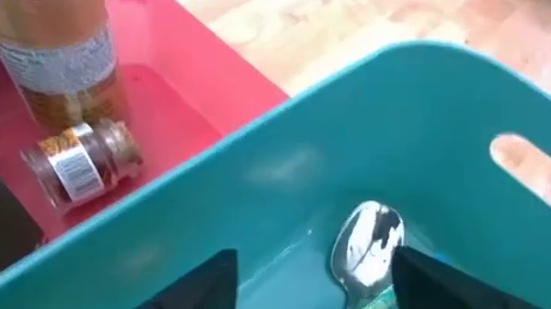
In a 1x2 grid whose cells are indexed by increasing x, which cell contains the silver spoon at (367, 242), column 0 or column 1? column 1
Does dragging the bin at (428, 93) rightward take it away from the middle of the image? yes
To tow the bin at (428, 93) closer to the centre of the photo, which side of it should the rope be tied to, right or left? left
